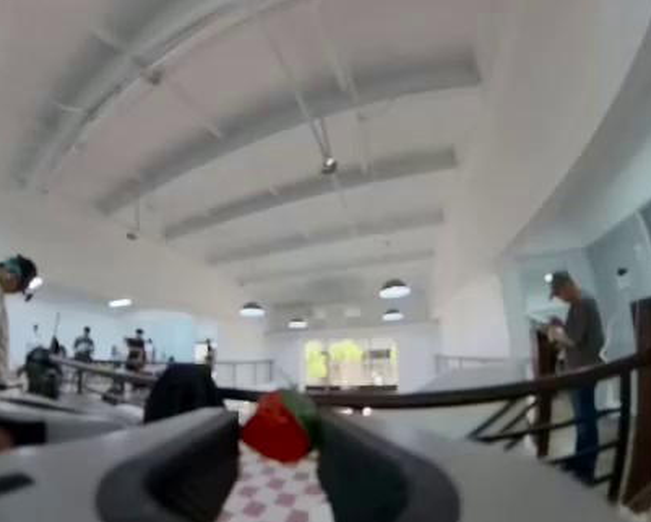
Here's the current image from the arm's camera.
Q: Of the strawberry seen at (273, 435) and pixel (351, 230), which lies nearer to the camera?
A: The strawberry seen at (273, 435) is closer.
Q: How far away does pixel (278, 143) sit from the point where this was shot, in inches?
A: Depth: 118.8 in.
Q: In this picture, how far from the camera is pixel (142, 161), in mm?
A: I'd say 2698 mm.
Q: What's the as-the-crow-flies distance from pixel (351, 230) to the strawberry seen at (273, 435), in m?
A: About 4.982 m.
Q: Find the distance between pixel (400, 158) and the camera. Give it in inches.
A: Looks like 137.1 in.
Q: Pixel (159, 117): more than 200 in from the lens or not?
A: no
